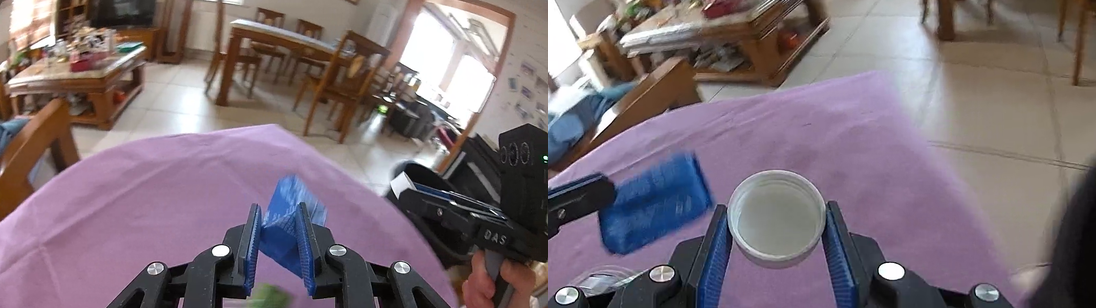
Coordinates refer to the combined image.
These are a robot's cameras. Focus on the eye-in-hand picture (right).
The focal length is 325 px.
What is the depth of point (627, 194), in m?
0.18
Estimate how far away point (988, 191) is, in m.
0.89
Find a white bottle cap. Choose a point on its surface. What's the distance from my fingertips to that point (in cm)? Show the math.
Where the fingertips would meet: at (779, 225), depth ≈ 12.9 cm
White bottle cap: at (777, 227), depth ≈ 10.8 cm
Forward = object depth - fingertip depth = 10.8 - 12.9 = -2.1 cm
Right of the fingertips ≈ -0.1 cm
Down from the fingertips ≈ -0.5 cm
Total distance = √(forward² + right² + down²) = √((-2.1)² + (-0.1)² + (-0.5)²) = 2.2 cm
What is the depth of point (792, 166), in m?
0.27
